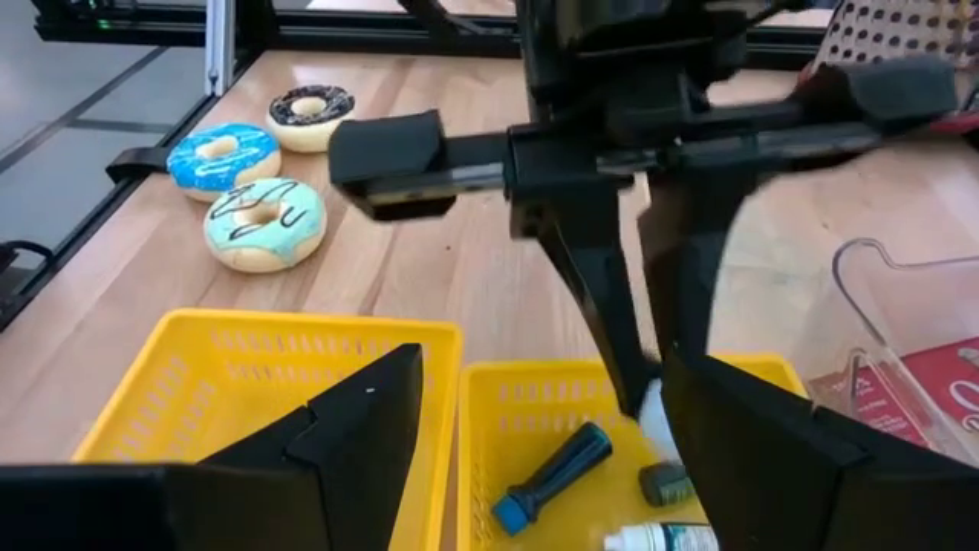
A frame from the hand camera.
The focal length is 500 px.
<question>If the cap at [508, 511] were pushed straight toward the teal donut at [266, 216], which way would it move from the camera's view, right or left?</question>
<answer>left</answer>
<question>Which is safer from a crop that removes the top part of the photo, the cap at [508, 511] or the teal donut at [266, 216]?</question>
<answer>the cap</answer>
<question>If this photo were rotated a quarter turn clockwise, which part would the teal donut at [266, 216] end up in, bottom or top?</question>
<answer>top</answer>
